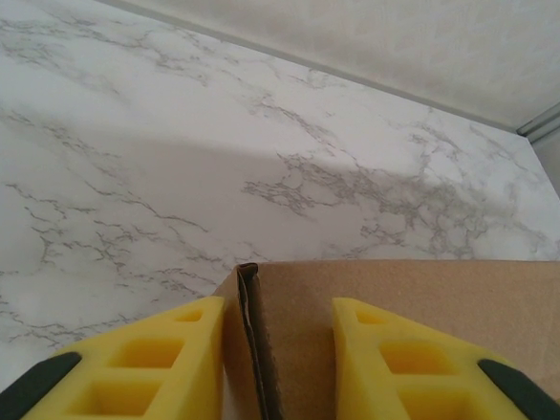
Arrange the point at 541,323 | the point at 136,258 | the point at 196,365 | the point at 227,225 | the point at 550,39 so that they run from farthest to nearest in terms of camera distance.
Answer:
the point at 550,39 > the point at 227,225 > the point at 136,258 > the point at 541,323 > the point at 196,365

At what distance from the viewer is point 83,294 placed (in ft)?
0.692

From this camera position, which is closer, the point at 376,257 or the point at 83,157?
the point at 83,157

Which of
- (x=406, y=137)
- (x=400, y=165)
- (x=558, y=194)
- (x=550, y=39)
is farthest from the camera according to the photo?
(x=558, y=194)

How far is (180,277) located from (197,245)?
2.6 centimetres

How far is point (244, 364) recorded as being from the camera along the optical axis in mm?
86

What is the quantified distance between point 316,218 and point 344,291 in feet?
0.714

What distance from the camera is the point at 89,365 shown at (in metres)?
0.061

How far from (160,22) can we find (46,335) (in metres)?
0.276

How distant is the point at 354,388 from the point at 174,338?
0.112ft

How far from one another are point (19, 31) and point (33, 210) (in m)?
0.144

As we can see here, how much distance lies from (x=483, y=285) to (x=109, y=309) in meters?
0.191

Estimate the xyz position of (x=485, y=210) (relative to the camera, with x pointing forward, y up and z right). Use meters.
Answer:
(0.466, 0.000, 0.257)

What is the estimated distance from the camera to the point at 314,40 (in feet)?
1.398

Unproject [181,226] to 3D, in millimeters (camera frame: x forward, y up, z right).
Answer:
(258, -11, -68)

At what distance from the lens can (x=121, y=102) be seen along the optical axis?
27.8cm

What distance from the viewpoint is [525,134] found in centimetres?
67.7

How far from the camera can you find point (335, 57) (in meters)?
0.455

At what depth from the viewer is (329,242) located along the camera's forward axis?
317 millimetres

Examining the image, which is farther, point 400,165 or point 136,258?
point 400,165

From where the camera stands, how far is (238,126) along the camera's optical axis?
1.068 ft

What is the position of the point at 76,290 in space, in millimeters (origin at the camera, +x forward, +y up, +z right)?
(210, -45, -115)

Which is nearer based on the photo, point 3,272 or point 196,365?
point 196,365
